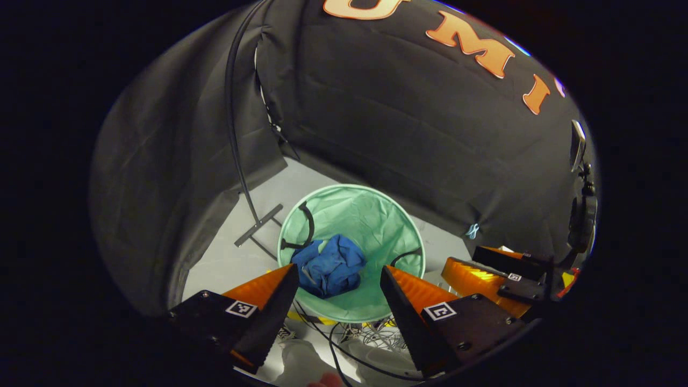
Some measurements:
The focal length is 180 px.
Depth estimate for the spot at (360, 96), please. In centimeters, please. -> In camera coordinates, the spot at (360, 96) has a depth of 57.1 cm.
Is the spot at (350, 92) more than 20 cm from where the picture was taken? (yes/no) -> yes
How far back from the lens is the spot at (411, 198)? In centimeters, please. -> The spot at (411, 198) sits 87.0 cm from the camera.
